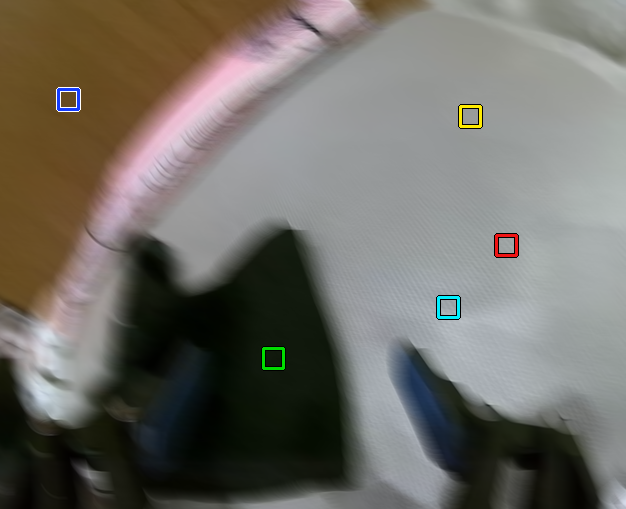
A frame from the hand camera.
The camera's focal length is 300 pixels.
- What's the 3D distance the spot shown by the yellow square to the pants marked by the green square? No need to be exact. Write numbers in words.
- Two hundred sixty-three millimetres.
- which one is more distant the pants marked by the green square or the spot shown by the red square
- The pants marked by the green square.
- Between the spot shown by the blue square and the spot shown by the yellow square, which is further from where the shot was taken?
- The spot shown by the blue square.
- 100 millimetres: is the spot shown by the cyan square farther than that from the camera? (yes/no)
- Yes.
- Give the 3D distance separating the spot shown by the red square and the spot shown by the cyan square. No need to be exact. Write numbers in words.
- Fifty-six millimetres.
